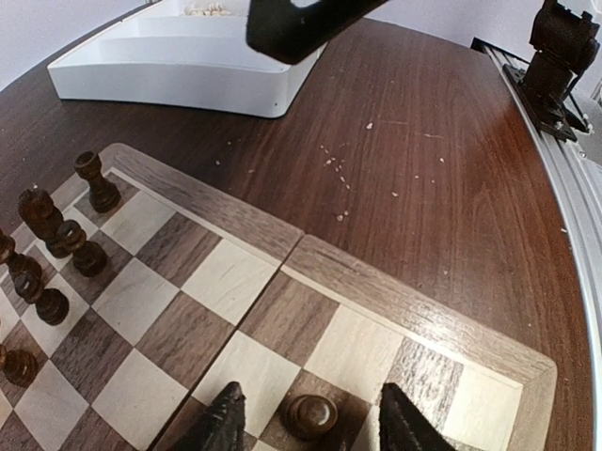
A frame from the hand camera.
The dark pawn at <105, 196> is at a depth of 0.137 m.
To point right at the white tray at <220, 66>, I need to shift 0.070 m to the left and 0.116 m up.
To point straight at the board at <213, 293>, the robot's hand shifts in its camera picture up.
